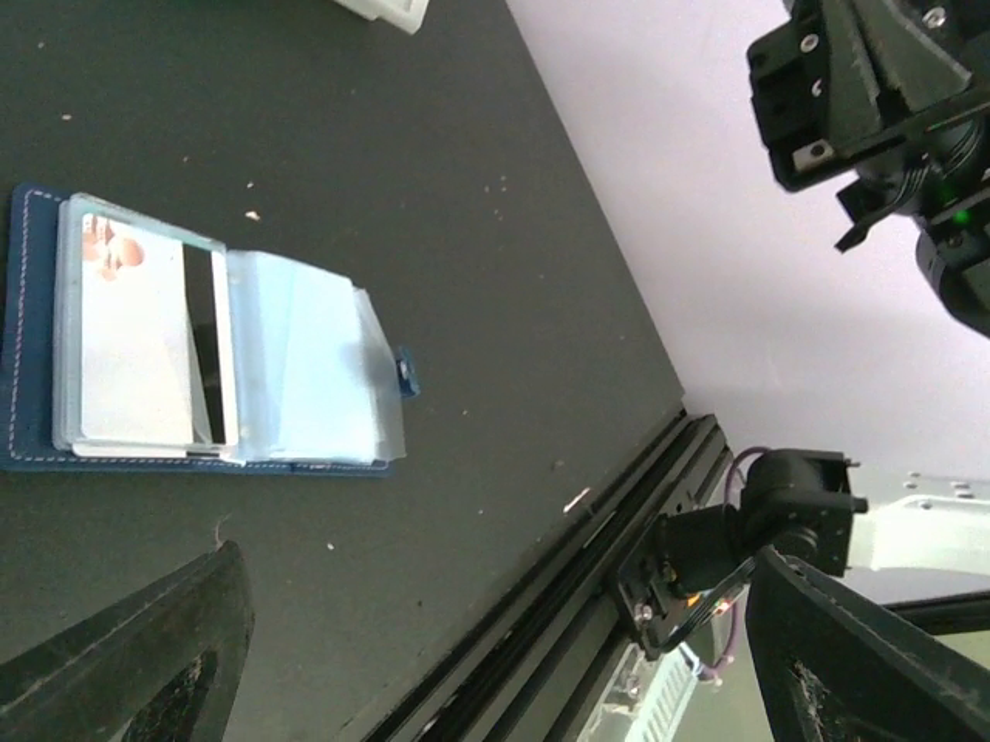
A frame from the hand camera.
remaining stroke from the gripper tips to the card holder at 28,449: 0.081 m
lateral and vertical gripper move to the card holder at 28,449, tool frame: 0.144 m to the left, 0.028 m down
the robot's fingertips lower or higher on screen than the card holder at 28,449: lower
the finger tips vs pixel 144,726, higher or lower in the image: higher
